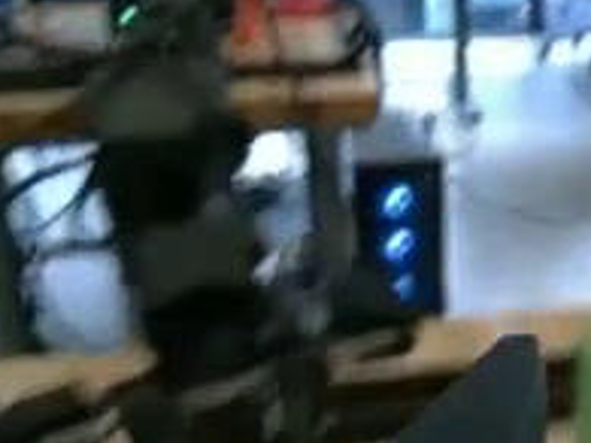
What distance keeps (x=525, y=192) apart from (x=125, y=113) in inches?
122.19

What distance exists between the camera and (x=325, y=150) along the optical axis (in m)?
1.870

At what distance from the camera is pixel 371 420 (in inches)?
29.52

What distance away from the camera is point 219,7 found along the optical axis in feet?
2.400

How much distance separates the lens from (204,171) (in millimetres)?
479

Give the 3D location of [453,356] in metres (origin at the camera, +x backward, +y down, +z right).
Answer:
(-0.837, 0.115, 0.135)

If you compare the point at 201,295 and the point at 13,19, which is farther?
the point at 13,19

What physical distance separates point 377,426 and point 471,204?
2680 mm

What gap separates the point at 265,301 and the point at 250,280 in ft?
0.077

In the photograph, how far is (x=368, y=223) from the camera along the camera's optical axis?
248.7cm

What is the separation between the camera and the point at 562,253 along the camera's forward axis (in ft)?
9.720

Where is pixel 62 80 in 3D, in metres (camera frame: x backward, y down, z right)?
(-1.791, -0.239, -0.381)

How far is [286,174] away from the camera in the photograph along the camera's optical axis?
10.170 feet

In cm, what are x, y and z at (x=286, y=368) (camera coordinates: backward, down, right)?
(-46.2, 6.7, -0.2)

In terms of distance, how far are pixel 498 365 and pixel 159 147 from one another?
381mm

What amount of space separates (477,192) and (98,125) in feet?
10.184

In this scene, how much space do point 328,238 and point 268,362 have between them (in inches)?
55.55

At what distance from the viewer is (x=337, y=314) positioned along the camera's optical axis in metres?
0.475

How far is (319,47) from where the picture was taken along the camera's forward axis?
6.564 feet
